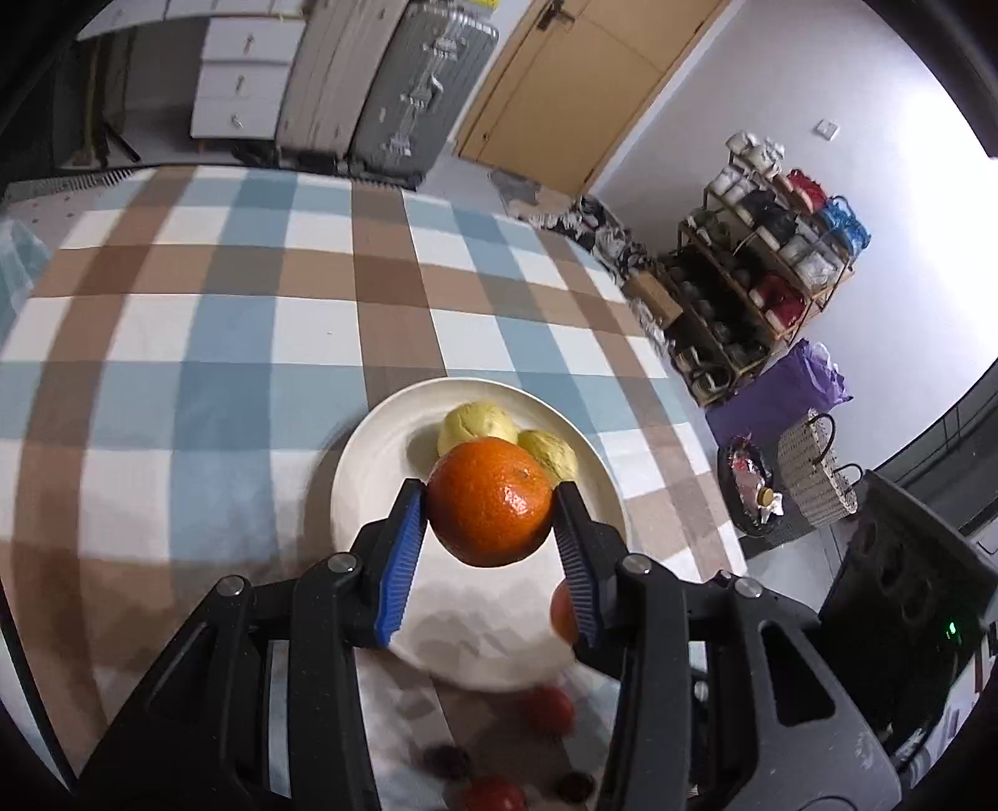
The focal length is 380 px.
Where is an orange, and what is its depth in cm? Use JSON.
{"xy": [486, 488], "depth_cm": 10.0}
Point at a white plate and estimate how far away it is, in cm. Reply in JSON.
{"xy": [476, 629], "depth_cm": 19.0}
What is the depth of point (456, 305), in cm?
34.5
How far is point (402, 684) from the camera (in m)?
0.156
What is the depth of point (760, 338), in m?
1.299
